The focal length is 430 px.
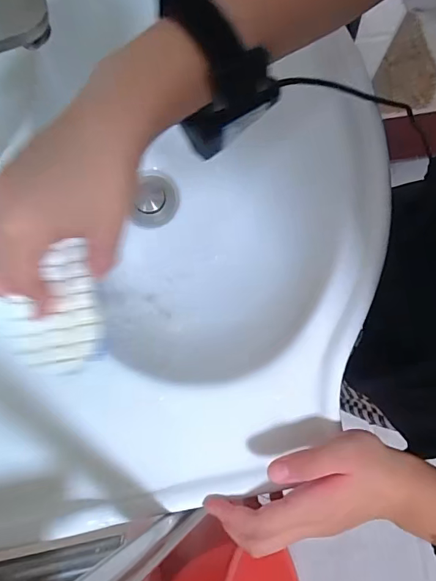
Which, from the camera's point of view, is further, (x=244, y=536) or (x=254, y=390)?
(x=254, y=390)

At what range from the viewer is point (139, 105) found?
0.240m

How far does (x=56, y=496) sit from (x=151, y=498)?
6.9cm

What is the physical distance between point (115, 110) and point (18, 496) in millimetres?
278

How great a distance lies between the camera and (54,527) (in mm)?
302

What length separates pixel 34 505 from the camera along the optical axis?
12.51 inches

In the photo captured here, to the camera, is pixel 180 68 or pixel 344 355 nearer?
pixel 180 68

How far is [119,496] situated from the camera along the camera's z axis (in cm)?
31.9

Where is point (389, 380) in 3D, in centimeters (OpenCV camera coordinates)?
(17.7, 9.2, 43.8)

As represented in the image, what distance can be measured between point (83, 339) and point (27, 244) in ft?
0.247

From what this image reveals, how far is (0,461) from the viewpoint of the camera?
12.76 inches

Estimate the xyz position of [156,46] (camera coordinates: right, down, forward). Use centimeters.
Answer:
(-3.2, -12.8, 22.3)

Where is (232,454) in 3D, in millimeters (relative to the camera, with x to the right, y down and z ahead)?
(11, 123, 325)

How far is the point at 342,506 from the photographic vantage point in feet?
0.972

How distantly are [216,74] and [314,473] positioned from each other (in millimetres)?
254

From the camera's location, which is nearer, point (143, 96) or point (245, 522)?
point (143, 96)

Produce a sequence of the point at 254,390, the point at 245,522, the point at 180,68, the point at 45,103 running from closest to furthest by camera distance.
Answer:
1. the point at 180,68
2. the point at 245,522
3. the point at 254,390
4. the point at 45,103

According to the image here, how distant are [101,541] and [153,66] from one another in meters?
0.308

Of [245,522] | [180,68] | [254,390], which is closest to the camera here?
[180,68]

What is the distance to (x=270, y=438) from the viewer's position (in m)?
0.326

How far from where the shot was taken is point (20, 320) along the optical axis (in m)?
0.284

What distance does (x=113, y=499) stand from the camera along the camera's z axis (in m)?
0.318

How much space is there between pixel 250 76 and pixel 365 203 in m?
0.213
